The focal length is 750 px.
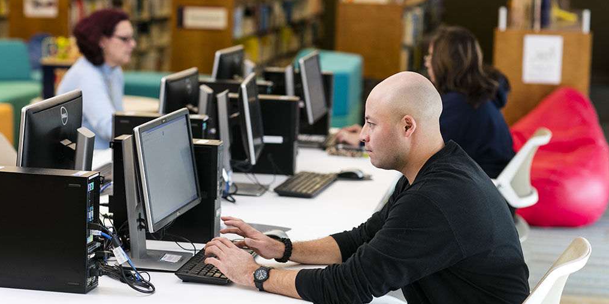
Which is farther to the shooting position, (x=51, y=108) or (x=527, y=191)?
(x=527, y=191)

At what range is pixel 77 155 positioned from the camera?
88.6 inches

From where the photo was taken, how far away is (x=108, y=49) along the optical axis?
4.08 metres

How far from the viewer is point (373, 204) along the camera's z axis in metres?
2.94

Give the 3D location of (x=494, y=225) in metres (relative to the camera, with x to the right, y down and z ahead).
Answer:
(0.47, 0.18, 1.84)

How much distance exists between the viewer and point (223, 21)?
6.97 m

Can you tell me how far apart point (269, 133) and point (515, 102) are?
3032mm

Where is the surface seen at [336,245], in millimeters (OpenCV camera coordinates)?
(95, 279, 2232)

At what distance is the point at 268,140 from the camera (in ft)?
11.3

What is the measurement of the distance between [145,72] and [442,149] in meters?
5.44

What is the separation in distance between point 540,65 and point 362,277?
14.4 feet

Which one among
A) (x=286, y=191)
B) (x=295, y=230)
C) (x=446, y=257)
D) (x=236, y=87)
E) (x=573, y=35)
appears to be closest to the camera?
(x=446, y=257)

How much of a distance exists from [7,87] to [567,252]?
5.74m

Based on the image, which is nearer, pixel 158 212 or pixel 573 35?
pixel 158 212

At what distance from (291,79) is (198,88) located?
0.83m

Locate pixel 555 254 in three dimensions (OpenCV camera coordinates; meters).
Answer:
(1.44, 0.59, 4.30)

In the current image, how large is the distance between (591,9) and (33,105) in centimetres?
1165

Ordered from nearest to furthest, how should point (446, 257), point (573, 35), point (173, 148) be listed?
point (446, 257) < point (173, 148) < point (573, 35)

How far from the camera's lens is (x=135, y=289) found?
195cm

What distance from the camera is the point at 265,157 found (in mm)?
3431

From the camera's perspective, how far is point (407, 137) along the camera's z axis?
191 cm

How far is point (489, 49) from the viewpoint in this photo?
1248 centimetres

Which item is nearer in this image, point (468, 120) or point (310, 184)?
point (310, 184)
